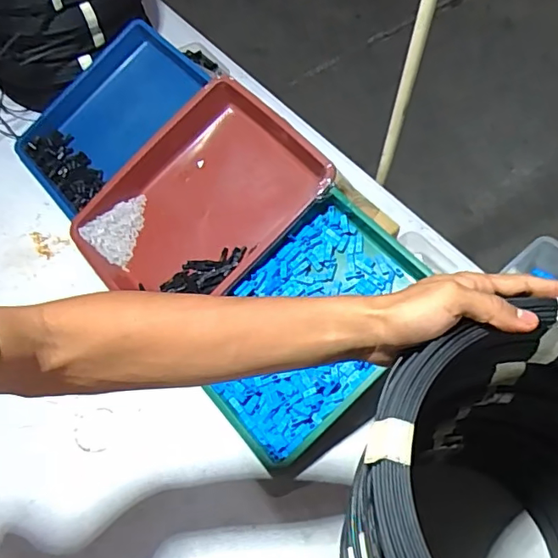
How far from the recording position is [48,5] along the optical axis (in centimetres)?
81.1

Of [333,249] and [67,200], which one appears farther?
[67,200]

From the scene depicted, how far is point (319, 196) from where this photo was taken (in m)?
0.735

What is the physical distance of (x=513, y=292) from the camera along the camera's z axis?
39.0 centimetres

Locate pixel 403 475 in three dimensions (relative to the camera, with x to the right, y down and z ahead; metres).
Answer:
(0.073, 0.116, 0.318)

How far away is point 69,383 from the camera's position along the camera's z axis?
1.234 ft

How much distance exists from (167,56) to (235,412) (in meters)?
0.610

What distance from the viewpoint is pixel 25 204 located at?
883 mm

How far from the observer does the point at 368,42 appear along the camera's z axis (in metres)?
2.235

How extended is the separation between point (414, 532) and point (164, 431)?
463 mm

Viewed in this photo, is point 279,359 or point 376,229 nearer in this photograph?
point 279,359

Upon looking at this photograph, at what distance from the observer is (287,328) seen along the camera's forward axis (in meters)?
0.380

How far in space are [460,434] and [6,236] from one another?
0.721 metres

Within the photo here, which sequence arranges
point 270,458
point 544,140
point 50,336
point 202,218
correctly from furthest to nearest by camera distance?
point 544,140 > point 202,218 > point 270,458 > point 50,336

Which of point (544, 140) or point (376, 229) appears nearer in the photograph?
point (376, 229)

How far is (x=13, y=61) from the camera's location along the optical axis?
2.886 feet

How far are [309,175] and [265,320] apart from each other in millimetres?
424

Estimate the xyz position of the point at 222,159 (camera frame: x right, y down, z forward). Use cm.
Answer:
(-8.8, -18.6, 83.9)

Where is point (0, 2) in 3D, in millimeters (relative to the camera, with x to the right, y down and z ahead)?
(-410, -406, 791)

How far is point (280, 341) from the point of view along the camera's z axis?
38.0 cm

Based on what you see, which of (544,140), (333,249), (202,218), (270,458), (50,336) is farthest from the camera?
(544,140)

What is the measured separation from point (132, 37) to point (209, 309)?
0.696m

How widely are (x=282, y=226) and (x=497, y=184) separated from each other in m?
1.399
